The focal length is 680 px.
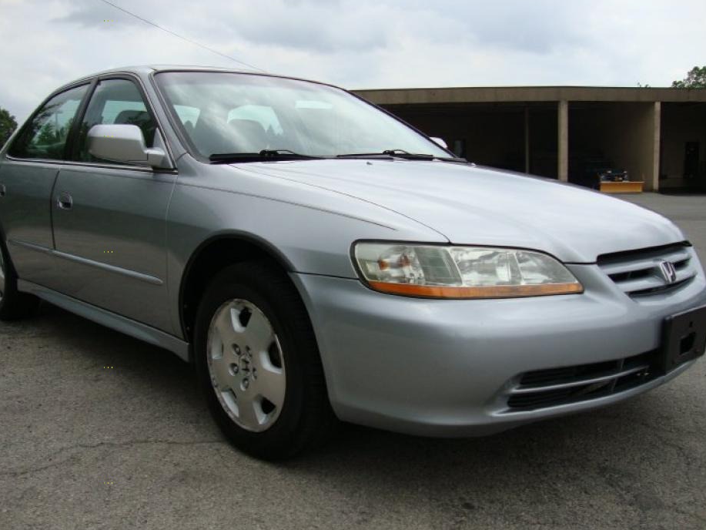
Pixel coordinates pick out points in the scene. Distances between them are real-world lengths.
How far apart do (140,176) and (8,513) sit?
57.8 inches

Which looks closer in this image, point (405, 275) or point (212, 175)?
point (405, 275)

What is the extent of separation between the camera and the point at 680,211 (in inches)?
588

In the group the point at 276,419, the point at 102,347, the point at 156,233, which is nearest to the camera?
the point at 276,419

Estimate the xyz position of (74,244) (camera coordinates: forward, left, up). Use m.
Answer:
(3.44, 1.42, 0.10)

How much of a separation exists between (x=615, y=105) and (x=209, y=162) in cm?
3099

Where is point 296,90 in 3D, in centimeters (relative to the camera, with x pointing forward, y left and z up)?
(356, 29, 91)

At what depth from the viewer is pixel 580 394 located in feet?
6.95

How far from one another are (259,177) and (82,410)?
138 cm

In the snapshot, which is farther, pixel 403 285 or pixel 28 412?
pixel 28 412

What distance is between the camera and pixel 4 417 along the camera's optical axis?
2.90 metres

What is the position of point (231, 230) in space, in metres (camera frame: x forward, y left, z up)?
(2.43, 0.44, 0.12)

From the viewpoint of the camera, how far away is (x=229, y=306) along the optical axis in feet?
8.25

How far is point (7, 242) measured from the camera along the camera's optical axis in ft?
13.9

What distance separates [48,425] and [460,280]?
6.21ft

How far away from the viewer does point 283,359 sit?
7.46ft

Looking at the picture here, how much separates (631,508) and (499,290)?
0.82 metres

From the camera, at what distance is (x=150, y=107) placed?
3054mm

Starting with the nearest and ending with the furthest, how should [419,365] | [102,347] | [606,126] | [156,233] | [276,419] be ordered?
[419,365] < [276,419] < [156,233] < [102,347] < [606,126]

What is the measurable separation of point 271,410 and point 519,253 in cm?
104

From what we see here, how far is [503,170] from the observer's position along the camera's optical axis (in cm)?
344

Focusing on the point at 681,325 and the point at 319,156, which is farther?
the point at 319,156

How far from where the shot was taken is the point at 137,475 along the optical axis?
2.37 meters
